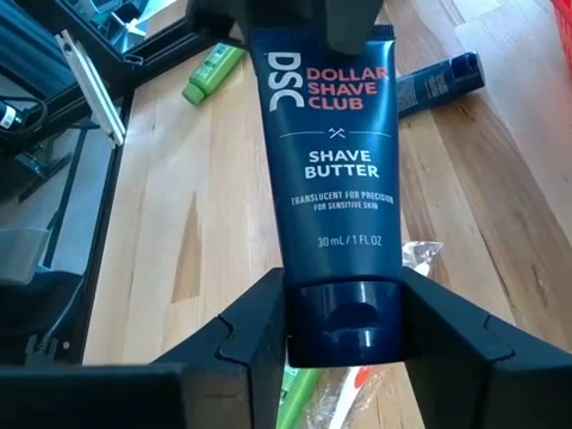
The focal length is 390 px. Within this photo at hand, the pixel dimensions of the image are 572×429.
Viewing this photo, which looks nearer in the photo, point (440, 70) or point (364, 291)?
point (364, 291)

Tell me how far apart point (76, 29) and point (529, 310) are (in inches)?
22.17

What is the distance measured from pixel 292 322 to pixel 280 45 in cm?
7.4

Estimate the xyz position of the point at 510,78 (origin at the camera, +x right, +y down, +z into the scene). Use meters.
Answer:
(0.171, -0.104, 0.283)

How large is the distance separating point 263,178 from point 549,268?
0.772 feet

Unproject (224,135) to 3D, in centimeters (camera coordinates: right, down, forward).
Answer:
(-6.5, -8.5, 41.8)

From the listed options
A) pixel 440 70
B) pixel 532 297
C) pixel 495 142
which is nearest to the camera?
pixel 532 297

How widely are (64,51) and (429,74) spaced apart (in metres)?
0.452

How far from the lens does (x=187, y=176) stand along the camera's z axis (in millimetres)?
415

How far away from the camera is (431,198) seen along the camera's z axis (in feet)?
0.886

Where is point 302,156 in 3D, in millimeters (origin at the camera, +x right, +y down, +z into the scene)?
(4, -15, 98)

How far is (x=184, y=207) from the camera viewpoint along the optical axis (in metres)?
0.395

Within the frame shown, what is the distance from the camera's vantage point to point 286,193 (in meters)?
0.099

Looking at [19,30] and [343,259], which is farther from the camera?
[19,30]

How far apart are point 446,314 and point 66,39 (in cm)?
57.1

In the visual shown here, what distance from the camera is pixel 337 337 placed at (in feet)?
0.280

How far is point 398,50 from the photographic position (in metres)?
0.353

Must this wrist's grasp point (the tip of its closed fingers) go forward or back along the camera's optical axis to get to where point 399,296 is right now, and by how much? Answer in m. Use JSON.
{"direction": "back", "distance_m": 0.019}

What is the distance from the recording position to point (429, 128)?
0.298 metres

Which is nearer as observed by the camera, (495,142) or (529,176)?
(529,176)

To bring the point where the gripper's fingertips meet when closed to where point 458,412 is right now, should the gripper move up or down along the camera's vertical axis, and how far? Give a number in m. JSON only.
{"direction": "down", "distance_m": 0.017}

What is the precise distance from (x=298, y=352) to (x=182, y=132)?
1.334 feet

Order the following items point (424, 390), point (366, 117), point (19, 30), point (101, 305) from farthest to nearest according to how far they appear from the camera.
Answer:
point (19, 30)
point (101, 305)
point (366, 117)
point (424, 390)

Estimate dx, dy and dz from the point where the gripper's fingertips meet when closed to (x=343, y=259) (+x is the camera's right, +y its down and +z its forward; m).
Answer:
(-0.004, -0.008, -0.019)

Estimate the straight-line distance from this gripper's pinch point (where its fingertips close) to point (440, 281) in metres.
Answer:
0.158

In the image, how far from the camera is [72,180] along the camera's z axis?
2241 millimetres

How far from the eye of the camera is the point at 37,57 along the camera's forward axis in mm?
2364
